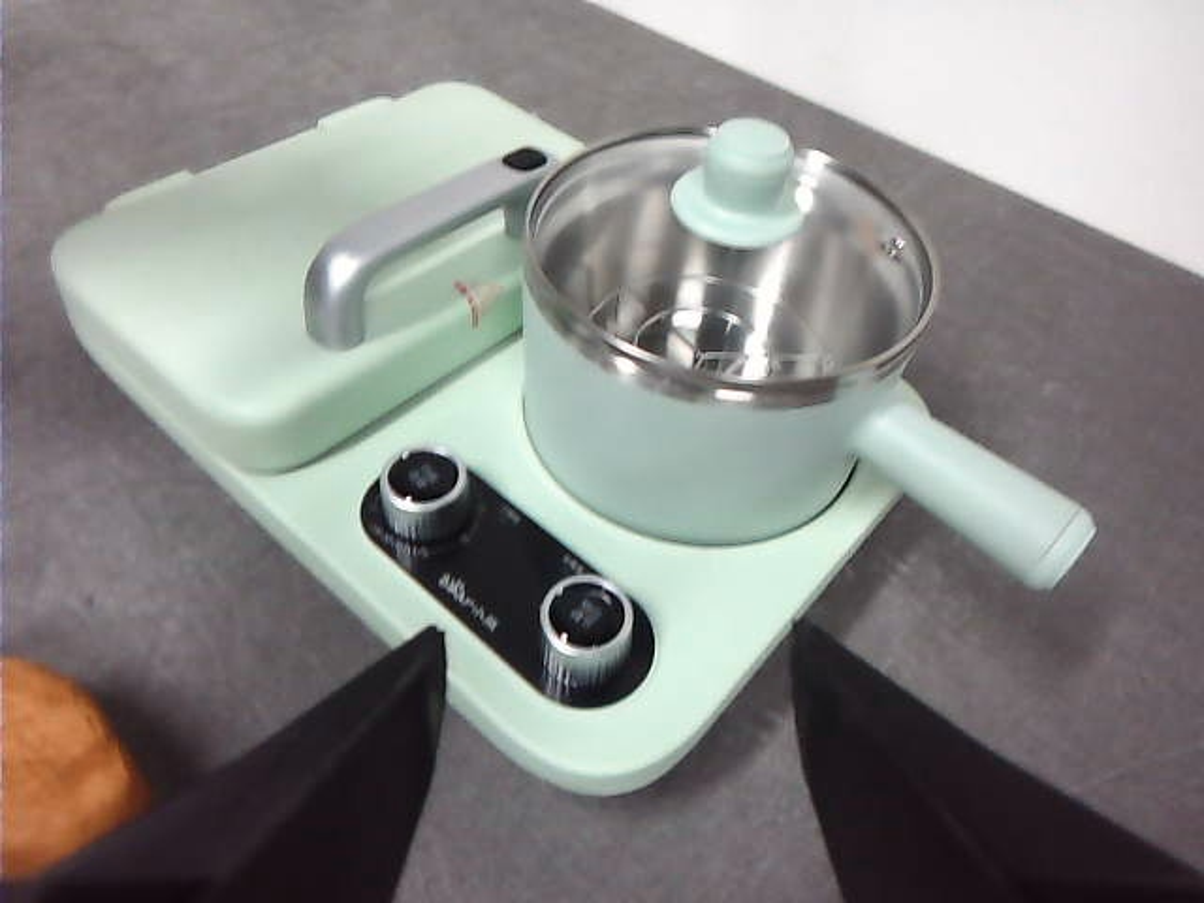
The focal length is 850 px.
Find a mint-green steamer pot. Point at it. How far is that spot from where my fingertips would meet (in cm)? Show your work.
Where the fingertips would meet: at (623, 652), depth ≈ 12.3 cm
Mint-green steamer pot: at (728, 296), depth ≈ 38.3 cm
Ahead = object depth - fingertip depth = 38.3 - 12.3 = 26.0 cm
Right of the fingertips ≈ 5.0 cm
Down from the fingertips ≈ -9.9 cm
Total distance = √(ahead² + right² + down²) = √(26.0² + 5.0² + (-9.9)²) = 28.3 cm
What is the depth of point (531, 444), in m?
0.37
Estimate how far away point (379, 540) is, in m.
0.33
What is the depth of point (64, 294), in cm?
37.5
